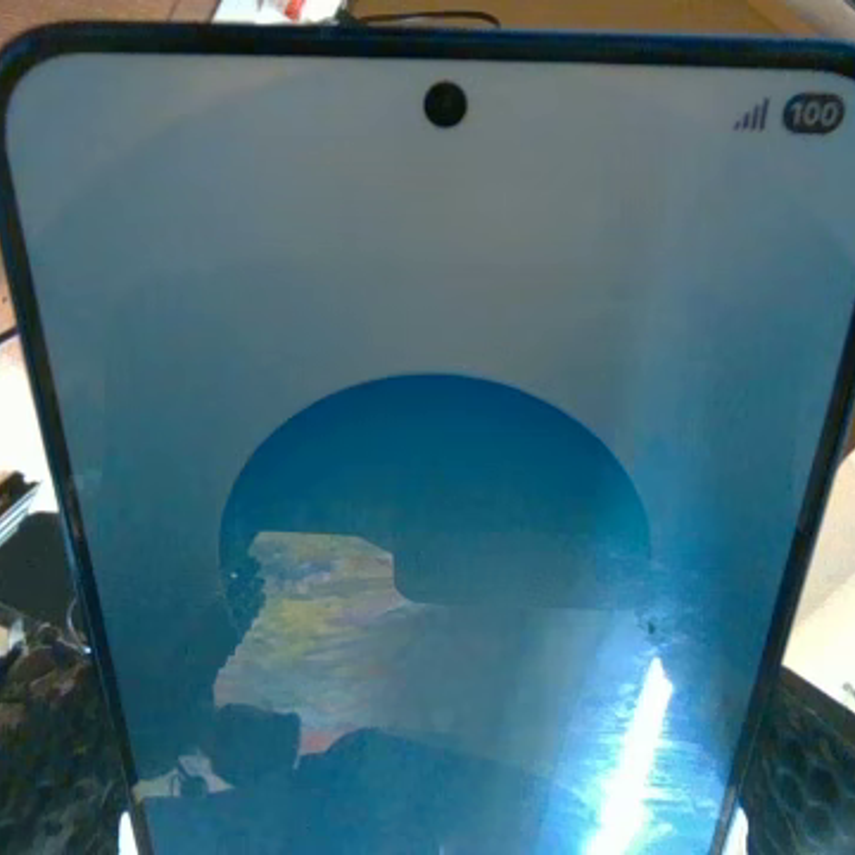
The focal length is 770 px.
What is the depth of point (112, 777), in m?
0.092
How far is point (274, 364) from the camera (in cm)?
7.1
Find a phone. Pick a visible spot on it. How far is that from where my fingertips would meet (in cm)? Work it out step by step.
Where the fingertips would meet: at (437, 702), depth ~ 9.5 cm
Phone: at (452, 276), depth ~ 6.8 cm
Forward = object depth - fingertip depth = 6.8 - 9.5 = -2.7 cm
Right of the fingertips ~ 0.2 cm
Down from the fingertips ~ -4.7 cm
Straight-line distance = sqrt(forward**2 + right**2 + down**2) = sqrt((-2.7)**2 + 0.2**2 + (-4.7)**2) = 5.4 cm
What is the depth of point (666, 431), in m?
0.074
